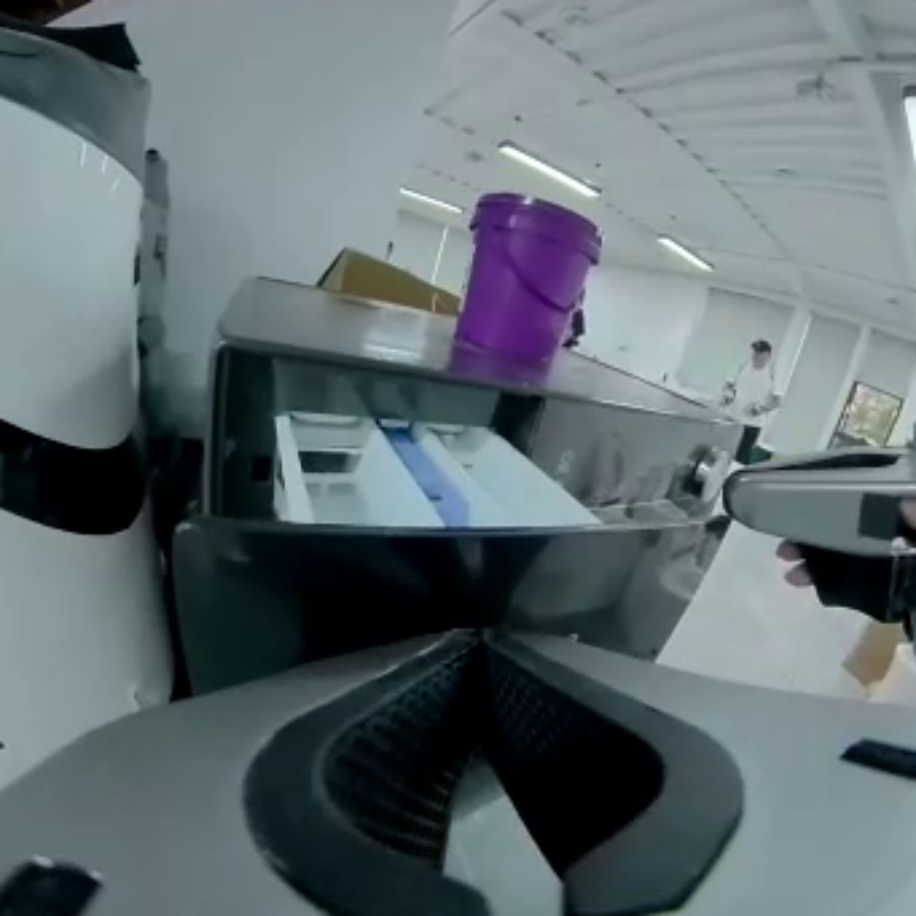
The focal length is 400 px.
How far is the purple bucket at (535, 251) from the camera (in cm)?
46.8
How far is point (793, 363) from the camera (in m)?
4.536
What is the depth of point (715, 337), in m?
5.328
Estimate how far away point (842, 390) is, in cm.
411.1
